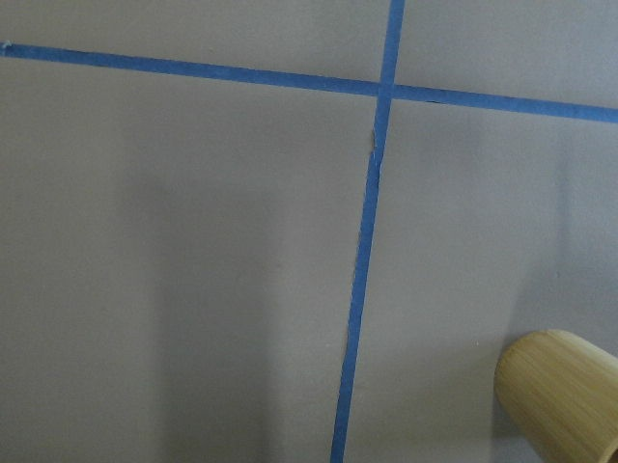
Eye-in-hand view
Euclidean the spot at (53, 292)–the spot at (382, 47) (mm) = 311
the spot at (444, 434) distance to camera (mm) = 347
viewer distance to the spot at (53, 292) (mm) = 347
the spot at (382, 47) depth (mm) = 323
